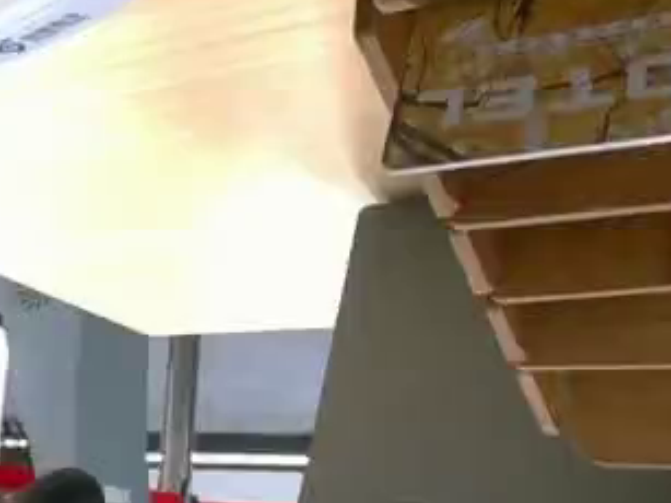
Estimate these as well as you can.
**Question:** Which is more close to camera, the spot at pixel (167,147) or the spot at pixel (213,5)?
**Answer:** the spot at pixel (213,5)

**Question:** Straight-line distance, the spot at pixel (407,326) to the yellow-gold patterned card at (619,49)? Don't guess: give "not visible" if it isn't shown.
**Answer:** around 10.7 inches

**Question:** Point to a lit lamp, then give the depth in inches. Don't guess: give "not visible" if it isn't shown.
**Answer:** not visible

